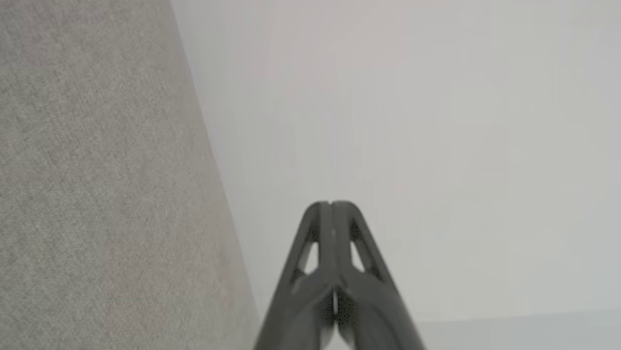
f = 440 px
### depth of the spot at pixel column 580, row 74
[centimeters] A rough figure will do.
51

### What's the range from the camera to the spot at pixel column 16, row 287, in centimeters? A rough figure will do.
19

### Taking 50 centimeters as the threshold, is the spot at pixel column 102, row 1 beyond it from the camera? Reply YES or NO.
NO.

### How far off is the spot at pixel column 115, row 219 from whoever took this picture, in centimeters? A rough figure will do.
25

